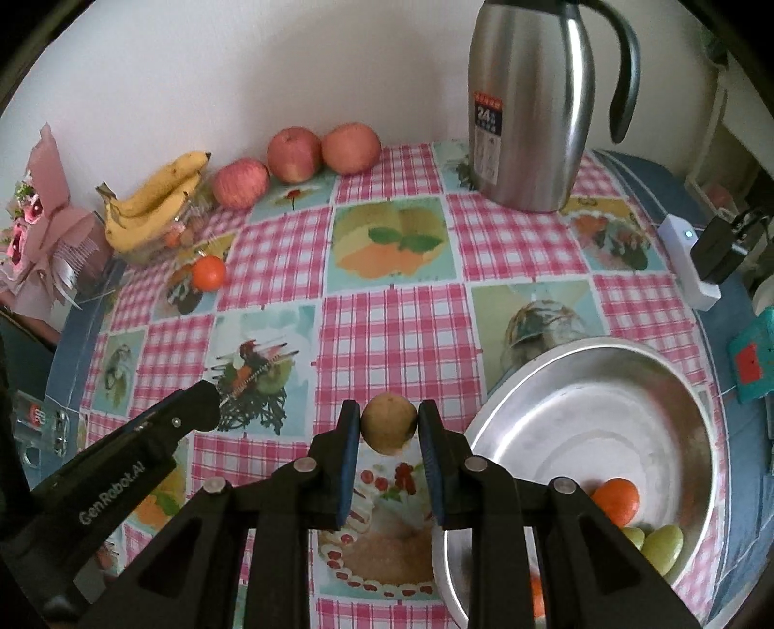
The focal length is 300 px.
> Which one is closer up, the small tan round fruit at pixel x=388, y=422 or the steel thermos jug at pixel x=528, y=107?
The small tan round fruit is in front.
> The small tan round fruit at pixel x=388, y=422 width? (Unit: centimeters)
Approximately 2.3 centimeters.
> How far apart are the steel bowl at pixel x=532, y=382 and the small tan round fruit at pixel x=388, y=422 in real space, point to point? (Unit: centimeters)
Estimated: 10.8 centimeters.
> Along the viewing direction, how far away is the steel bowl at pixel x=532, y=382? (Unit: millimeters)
Maybe 171 millimeters.
